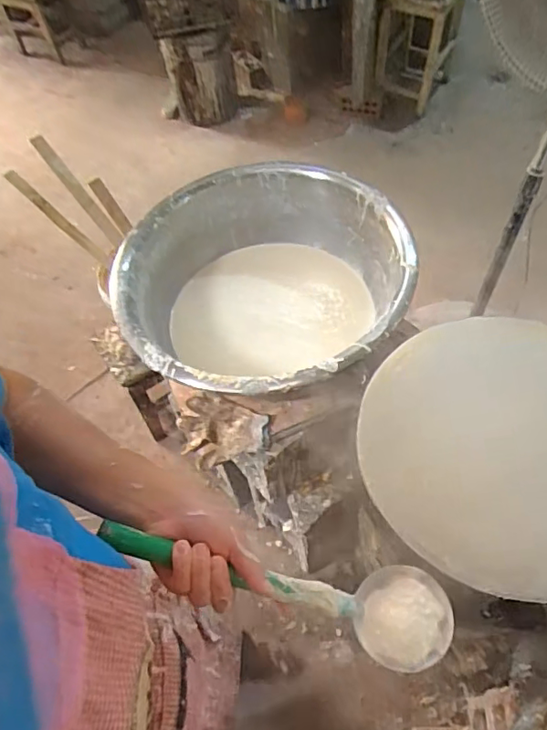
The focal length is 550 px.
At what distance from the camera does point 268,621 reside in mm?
1335

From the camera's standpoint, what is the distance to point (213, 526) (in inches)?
17.78

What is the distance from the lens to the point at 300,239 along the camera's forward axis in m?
1.169

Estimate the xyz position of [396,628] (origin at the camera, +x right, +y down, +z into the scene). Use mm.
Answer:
(116, 247, 490)

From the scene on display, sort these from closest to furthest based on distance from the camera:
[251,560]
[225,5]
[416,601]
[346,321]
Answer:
[251,560] → [416,601] → [346,321] → [225,5]

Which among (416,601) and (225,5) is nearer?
(416,601)

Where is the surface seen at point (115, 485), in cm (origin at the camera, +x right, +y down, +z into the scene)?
(-12.9, 10.1, 46.2)

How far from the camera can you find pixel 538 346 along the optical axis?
724mm

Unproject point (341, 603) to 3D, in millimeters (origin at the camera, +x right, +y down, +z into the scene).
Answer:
(64, 222, 492)

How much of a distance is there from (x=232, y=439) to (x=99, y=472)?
1.594 feet

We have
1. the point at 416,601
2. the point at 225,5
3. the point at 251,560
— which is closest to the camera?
the point at 251,560

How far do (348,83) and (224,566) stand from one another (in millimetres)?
2607

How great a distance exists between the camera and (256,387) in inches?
31.99

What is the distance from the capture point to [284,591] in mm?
469

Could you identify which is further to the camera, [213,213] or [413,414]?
[213,213]

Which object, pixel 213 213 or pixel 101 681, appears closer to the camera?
pixel 101 681

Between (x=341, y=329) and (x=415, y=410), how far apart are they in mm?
256

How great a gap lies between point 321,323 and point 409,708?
923 millimetres

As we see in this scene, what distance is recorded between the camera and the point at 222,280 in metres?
1.148

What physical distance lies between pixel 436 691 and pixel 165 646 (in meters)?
1.010

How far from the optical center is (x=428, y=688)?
122.1cm

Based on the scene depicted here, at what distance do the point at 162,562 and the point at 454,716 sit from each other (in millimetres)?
1111

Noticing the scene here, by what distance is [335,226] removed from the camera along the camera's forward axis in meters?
1.120
